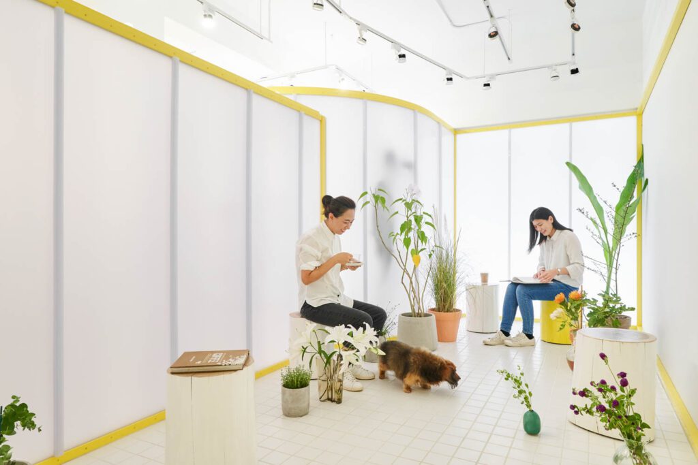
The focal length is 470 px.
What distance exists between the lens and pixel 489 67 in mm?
6027

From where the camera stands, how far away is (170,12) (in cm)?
477

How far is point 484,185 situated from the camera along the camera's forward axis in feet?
20.1

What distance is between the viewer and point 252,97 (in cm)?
337

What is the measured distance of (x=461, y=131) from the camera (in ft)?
20.4

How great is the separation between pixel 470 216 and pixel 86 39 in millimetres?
4915

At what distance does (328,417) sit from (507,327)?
2466 millimetres

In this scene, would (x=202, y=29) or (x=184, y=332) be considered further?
(x=202, y=29)

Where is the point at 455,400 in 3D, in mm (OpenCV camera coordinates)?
(674, 1063, 2975)

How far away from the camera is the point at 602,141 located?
542 cm

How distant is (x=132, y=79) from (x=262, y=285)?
1632 mm

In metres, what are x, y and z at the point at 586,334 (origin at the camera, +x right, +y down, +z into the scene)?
(1.26, 0.54, 2.49)

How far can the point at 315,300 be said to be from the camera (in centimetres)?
315

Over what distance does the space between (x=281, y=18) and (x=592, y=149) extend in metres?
3.95

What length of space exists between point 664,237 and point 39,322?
12.7 feet

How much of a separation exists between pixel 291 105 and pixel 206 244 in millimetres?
1439

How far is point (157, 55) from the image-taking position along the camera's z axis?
105 inches

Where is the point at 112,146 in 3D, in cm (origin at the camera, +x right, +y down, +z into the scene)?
(-120, -44, 239)

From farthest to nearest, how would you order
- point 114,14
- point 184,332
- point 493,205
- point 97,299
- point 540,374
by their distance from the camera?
point 493,205 > point 114,14 > point 540,374 > point 184,332 > point 97,299

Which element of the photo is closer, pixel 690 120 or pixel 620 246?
pixel 690 120

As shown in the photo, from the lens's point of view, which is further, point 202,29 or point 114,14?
point 202,29

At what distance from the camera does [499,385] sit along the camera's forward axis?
10.7ft

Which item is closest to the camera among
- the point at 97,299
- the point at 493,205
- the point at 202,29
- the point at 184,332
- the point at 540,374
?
the point at 97,299
